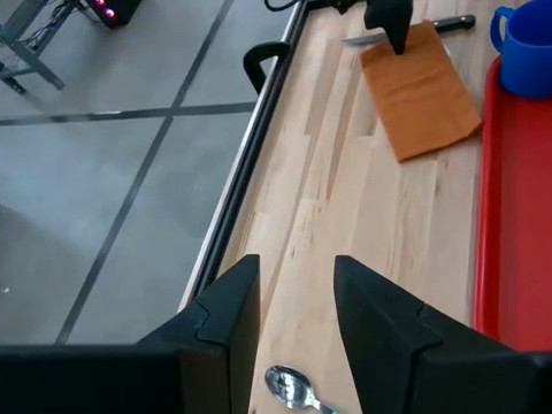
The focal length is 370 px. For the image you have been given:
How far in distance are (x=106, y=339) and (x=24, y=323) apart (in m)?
0.595

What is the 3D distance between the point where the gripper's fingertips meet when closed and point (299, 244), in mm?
404

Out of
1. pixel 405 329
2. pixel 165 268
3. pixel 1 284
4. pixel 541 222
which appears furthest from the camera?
pixel 1 284

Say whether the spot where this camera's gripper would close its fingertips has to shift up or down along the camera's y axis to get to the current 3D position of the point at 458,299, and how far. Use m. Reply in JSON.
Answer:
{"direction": "down", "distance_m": 0.080}

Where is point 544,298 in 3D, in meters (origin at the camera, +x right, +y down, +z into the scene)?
(0.267, 0.091, 0.372)

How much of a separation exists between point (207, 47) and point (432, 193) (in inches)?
93.50

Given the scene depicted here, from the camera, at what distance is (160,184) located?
1982 millimetres

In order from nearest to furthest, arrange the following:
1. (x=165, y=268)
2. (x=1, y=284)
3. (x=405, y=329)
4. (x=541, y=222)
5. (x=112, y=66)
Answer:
(x=405, y=329) → (x=541, y=222) → (x=165, y=268) → (x=1, y=284) → (x=112, y=66)

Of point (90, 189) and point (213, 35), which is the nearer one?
point (90, 189)

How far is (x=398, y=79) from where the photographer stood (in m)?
0.584

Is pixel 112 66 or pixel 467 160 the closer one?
pixel 467 160

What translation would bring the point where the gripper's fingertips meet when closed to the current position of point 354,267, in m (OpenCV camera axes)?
(0.012, -0.005, -0.014)

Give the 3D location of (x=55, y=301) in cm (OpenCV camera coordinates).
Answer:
(-112.0, 48.2, 184.9)

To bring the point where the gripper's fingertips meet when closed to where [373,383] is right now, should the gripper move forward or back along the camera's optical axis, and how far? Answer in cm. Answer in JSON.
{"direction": "back", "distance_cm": 3.3}

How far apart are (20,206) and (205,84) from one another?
1475 mm

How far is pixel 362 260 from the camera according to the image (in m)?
0.467

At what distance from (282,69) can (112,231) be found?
157.6 centimetres

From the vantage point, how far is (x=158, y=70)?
101.93 inches

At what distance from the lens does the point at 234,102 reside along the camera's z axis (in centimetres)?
208.3

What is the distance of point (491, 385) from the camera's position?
0.043 metres

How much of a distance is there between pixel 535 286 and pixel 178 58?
2.637 m

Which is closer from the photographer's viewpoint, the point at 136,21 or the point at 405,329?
the point at 405,329

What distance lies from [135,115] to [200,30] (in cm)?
80.2

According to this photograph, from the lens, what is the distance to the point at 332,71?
65.6 cm

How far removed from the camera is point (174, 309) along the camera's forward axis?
5.108 feet

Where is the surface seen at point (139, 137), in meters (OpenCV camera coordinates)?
(-0.841, -0.429, 2.274)

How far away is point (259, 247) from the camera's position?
534 millimetres
